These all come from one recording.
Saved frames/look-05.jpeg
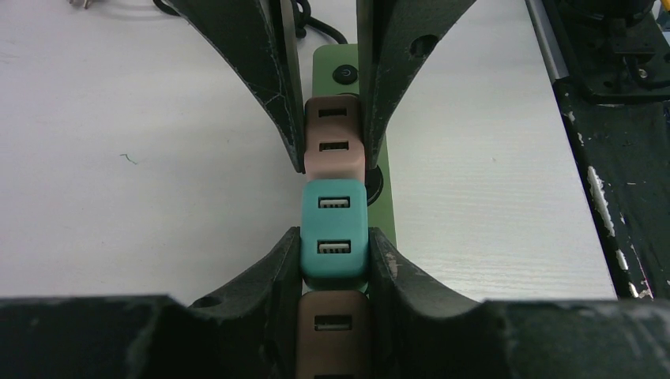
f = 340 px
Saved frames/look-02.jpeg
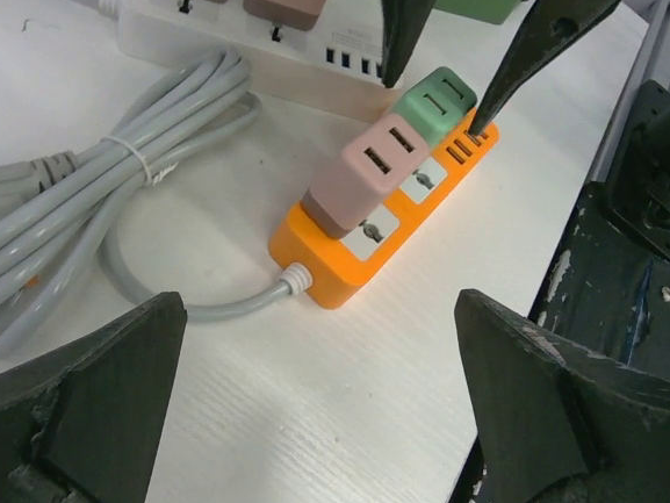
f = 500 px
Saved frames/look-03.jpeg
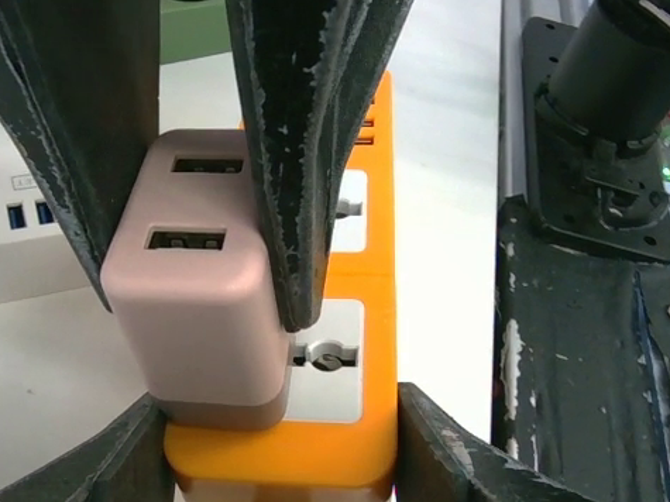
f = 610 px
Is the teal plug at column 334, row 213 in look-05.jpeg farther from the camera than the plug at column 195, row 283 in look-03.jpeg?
yes
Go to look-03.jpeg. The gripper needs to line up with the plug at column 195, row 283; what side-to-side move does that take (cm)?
1.3 to the left
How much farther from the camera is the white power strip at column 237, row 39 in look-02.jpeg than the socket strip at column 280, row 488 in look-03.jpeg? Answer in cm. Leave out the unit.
14.0
